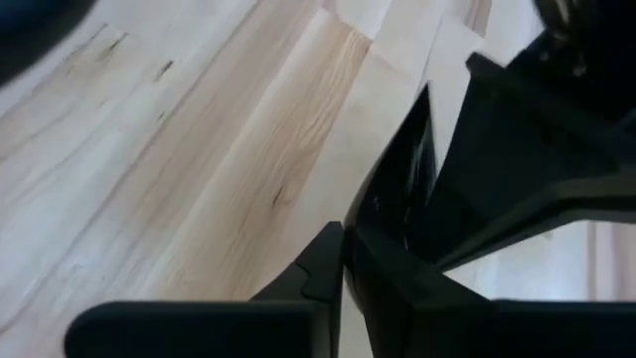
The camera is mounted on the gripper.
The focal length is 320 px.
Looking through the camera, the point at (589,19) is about 7.8 cm away.
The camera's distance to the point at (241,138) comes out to 17.1 cm.
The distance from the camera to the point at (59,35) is 15.6 cm.
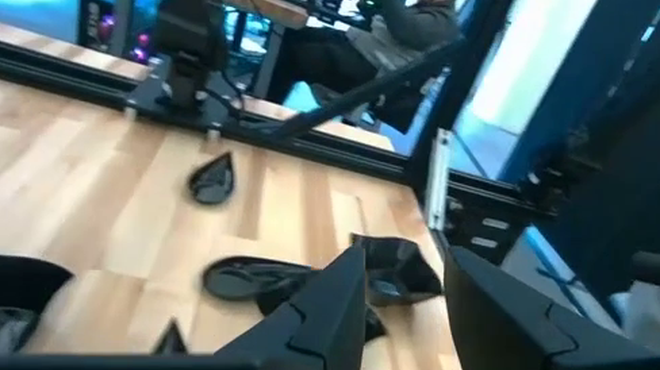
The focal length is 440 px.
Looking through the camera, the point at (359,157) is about 69.8 cm away.
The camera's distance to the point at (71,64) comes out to 63.7 cm.
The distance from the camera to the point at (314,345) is 6.1 cm.
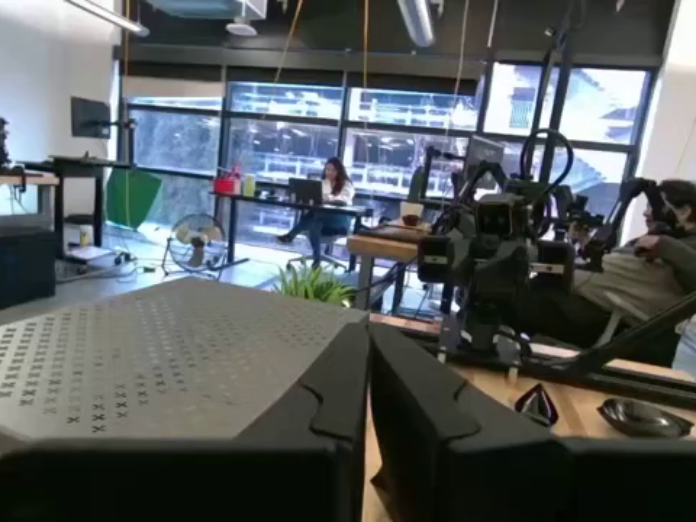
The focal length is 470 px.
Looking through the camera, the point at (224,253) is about 464.4 cm away.
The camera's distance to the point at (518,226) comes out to 58.7 cm.
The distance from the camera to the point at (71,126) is 436.4 cm.
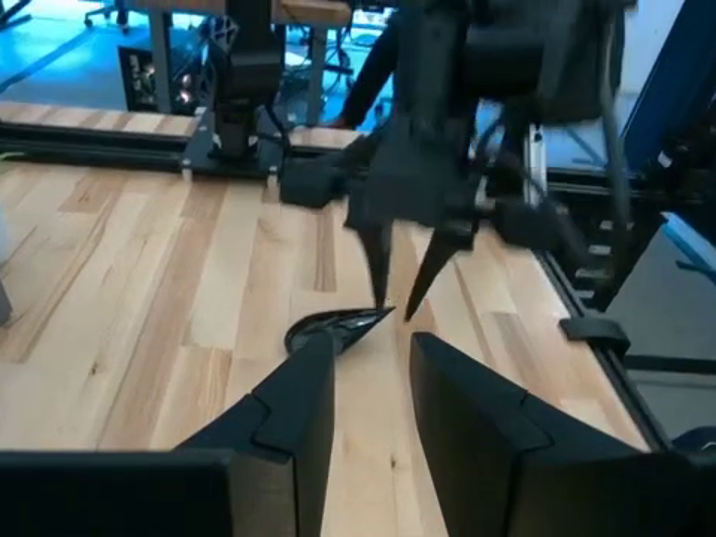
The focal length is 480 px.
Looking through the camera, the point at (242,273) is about 46.8 cm away.
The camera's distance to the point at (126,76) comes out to 226.2 cm.
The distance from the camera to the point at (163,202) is 55.2 cm.
